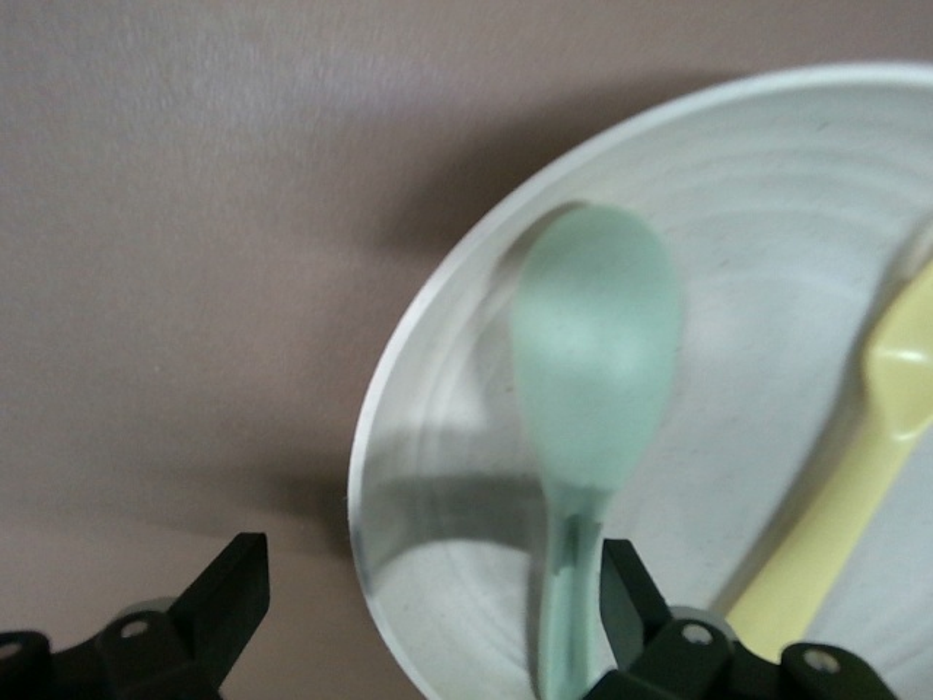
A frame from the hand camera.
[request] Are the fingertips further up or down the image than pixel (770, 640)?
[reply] Up.
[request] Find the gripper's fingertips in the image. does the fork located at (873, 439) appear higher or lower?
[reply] Higher.
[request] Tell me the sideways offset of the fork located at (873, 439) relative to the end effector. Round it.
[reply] 5 inches right.
